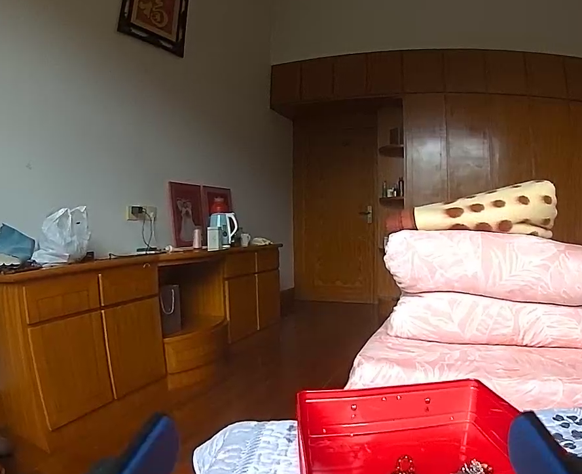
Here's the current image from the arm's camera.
Of the spot at (x=76, y=374) and the spot at (x=311, y=296), the shallower in depth is the spot at (x=76, y=374).
The camera sees the spot at (x=116, y=121) at a depth of 7.3 feet.
The distance between the lens and the spot at (x=254, y=144) is 12.5 feet.
The spot at (x=507, y=394) appears at a camera distance of 2.5 feet.
The spot at (x=116, y=57) lies at roughly 7.1 feet from the camera.
